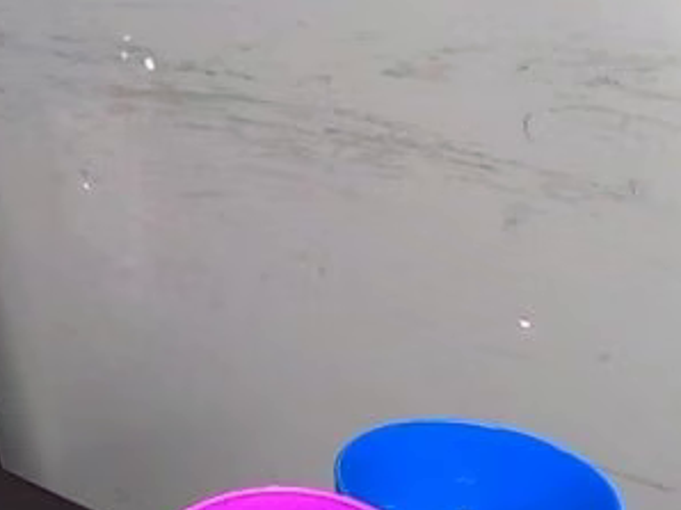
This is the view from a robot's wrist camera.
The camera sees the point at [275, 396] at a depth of 29.3in.
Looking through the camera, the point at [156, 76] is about 27.8in away.
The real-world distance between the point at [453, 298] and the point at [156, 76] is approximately 11.3in.
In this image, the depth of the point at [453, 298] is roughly 24.8in.
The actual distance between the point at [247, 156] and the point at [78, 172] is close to 7.5in.
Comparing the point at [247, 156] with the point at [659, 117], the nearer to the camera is the point at [659, 117].
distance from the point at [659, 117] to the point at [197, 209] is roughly 13.9in
